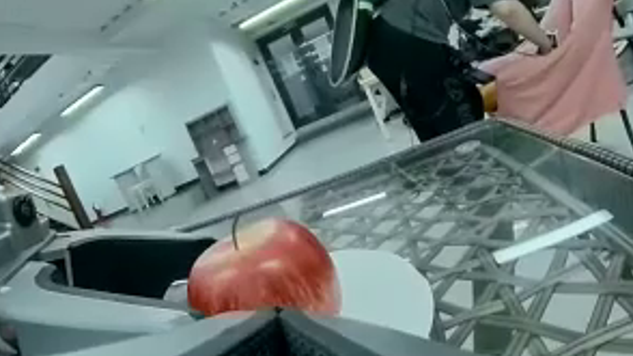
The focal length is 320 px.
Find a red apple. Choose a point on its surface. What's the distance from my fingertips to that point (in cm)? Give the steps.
Where the fingertips would meet: at (256, 302), depth ≈ 10.7 cm
Red apple: at (270, 264), depth ≈ 14.1 cm
Ahead = object depth - fingertip depth = 14.1 - 10.7 = 3.4 cm
Right of the fingertips ≈ 0.4 cm
Down from the fingertips ≈ -0.2 cm
Total distance = √(ahead² + right² + down²) = √(3.4² + 0.4² + (-0.2)²) = 3.4 cm
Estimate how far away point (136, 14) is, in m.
3.995
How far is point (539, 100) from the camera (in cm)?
106.1
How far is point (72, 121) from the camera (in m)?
5.181
